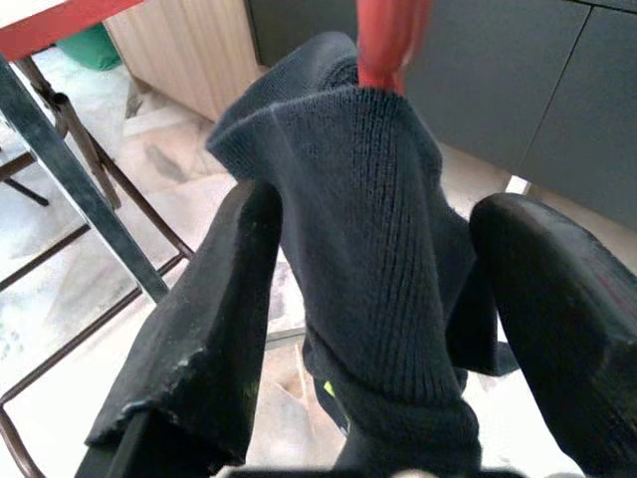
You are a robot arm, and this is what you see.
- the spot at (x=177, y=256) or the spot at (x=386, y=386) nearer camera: the spot at (x=386, y=386)
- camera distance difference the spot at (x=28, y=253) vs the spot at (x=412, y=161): 0.949 meters
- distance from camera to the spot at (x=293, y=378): 0.783 meters
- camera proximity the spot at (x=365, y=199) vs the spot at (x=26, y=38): the spot at (x=365, y=199)
